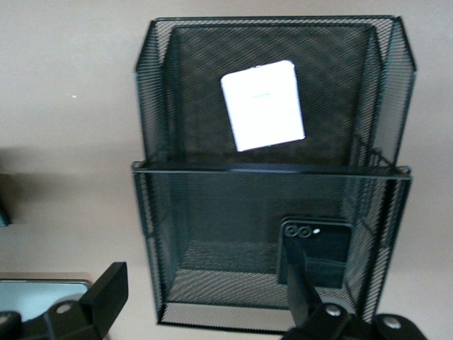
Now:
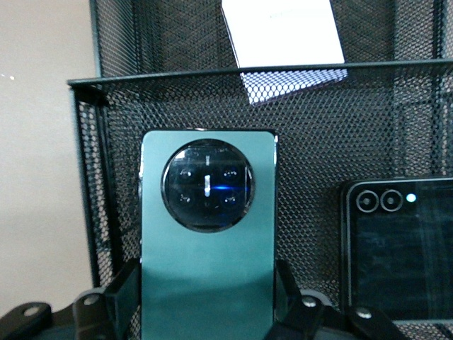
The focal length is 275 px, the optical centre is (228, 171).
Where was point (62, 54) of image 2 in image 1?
[107, 80]
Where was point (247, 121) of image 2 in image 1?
hidden
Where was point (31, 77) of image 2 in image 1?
[86, 96]
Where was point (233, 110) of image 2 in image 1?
hidden
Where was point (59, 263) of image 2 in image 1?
[114, 219]
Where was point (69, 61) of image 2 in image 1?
[113, 85]
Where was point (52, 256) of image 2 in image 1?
[109, 215]
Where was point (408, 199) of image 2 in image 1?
[316, 230]
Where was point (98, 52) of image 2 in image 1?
[144, 136]
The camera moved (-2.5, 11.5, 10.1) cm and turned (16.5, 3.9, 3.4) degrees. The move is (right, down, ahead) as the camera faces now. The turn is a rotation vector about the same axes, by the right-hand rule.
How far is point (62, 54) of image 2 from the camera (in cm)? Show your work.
In image 1: (107, 80)
Lens distortion: small
Without the rotation = (107, 80) rotated by (-16.5, -3.9, -3.4) degrees = (88, 168)
Parallax in y = 168 − 54 = 114 px
Pixels from centre = 168 − 171 = -3 px
Depth = (focal length × move down − pixels from centre × move ahead) / parallax = (275 × 11.5 − (-3) × 10.1) / 114 = (3162.5 − (-30.3)) / 114 = 3192.8 / 114 = 28.0 cm
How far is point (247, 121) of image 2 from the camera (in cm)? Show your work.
In image 1: hidden, so can't triangulate
Depth by eye ≈ 28.4 cm
